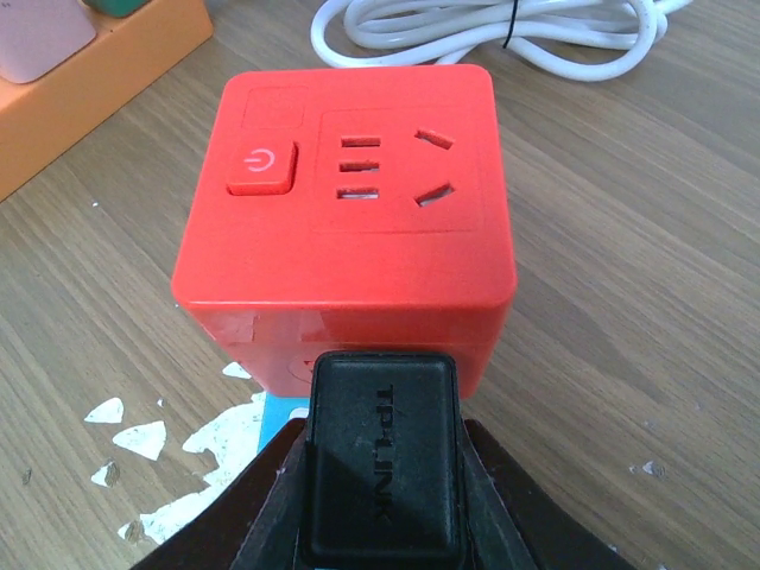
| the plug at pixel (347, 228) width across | 57 mm |
